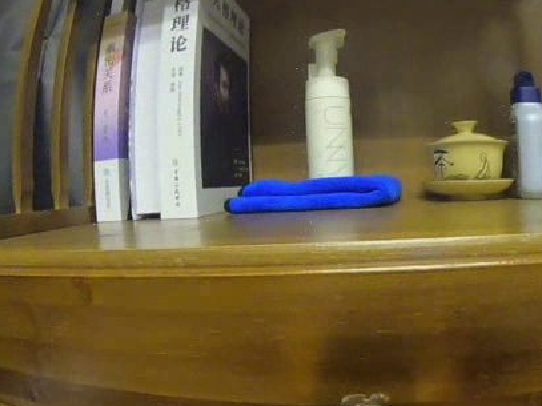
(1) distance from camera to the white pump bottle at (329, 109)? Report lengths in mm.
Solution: 394 mm
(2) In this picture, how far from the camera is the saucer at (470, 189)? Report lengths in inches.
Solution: 14.0 in
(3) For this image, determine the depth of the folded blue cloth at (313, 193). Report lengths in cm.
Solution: 36.0 cm
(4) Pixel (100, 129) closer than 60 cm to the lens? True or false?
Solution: true
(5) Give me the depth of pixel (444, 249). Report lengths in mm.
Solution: 138 mm
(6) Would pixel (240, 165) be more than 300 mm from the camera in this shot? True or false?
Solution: true
